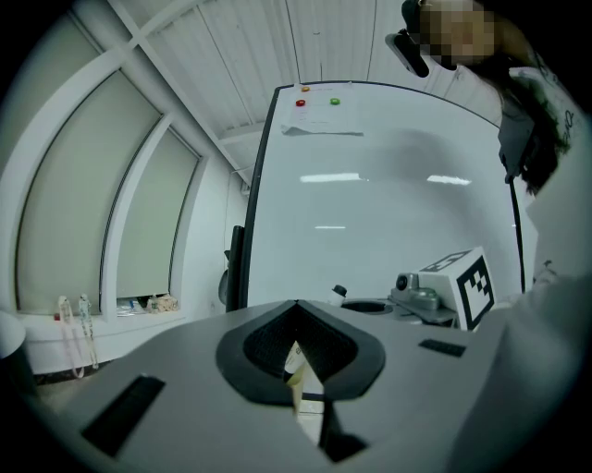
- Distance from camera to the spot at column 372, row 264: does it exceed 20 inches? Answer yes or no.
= No
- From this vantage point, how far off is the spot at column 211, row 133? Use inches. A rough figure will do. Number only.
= 50
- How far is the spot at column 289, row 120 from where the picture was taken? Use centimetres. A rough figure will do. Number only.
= 31
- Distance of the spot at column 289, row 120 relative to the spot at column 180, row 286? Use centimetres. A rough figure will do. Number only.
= 164
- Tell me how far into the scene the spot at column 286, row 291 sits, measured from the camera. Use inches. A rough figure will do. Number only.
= 9
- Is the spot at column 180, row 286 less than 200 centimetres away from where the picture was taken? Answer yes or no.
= Yes
